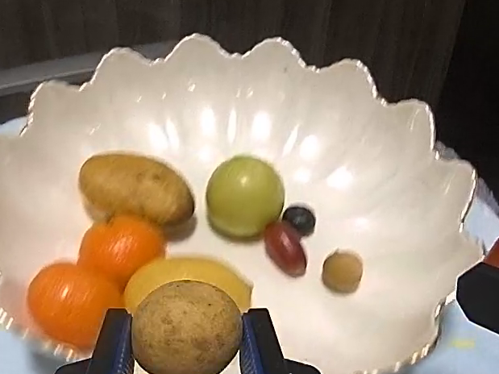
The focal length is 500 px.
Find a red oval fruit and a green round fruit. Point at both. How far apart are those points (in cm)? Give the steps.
Red oval fruit: at (283, 244), depth ~ 27.6 cm
Green round fruit: at (243, 193), depth ~ 28.0 cm
Offset in the image plane ~ 3.7 cm
Depth offset = 28.0 - 27.6 = 0.4 cm
Total distance = sqrt(offset in the image plane**2 + depth offset**2) = sqrt(3.7**2 + 0.4**2) = 3.7 cm
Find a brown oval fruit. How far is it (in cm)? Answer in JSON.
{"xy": [185, 324], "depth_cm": 10.7}
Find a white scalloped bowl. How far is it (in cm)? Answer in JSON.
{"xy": [355, 156], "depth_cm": 32.6}
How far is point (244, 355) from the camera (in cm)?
11.0
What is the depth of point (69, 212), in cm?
30.8
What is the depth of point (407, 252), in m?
0.27
